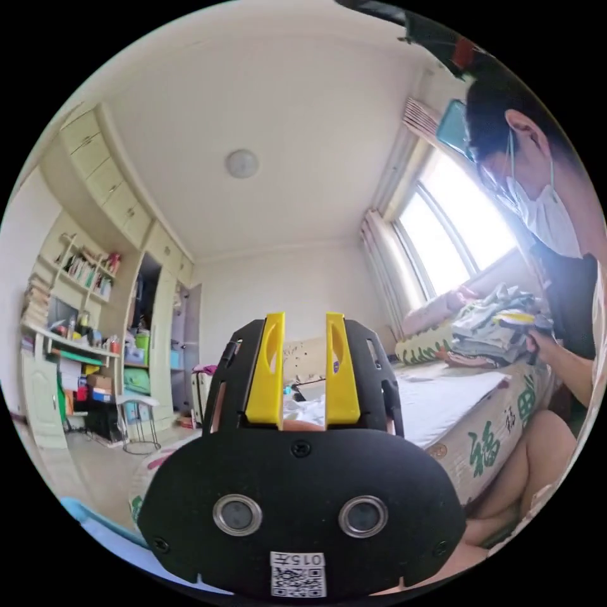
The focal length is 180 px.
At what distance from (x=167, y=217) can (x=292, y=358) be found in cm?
438.4

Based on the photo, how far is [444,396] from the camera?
0.578 meters

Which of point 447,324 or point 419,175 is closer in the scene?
point 447,324

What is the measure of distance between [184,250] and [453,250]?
6.145m

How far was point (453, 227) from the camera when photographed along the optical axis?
2251 millimetres

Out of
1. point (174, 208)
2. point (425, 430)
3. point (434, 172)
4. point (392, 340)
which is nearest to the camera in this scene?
point (425, 430)

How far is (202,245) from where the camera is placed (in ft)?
13.393

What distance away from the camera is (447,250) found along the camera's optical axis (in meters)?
2.547

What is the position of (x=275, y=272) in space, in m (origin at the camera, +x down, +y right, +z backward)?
(-0.975, -0.813, -4.616)

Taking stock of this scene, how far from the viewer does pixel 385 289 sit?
13.234 feet

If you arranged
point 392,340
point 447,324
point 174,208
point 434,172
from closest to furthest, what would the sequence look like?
point 447,324 → point 434,172 → point 174,208 → point 392,340

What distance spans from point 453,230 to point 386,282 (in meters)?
1.954

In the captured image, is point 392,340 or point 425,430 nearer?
point 425,430

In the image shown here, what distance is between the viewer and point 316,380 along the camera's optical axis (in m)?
3.121

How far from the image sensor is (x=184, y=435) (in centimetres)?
228.3

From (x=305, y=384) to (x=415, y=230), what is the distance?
391.7 centimetres

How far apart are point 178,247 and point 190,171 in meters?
2.159

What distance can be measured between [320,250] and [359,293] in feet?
5.399

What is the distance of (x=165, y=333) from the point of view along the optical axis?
3104 millimetres

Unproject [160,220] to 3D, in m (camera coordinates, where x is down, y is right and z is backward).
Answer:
(-2.036, -3.333, -2.926)

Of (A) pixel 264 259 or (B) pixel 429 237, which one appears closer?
(B) pixel 429 237

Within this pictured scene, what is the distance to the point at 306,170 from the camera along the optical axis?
113.43 inches

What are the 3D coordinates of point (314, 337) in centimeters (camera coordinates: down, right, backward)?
(65.0, 18.7, -411.1)
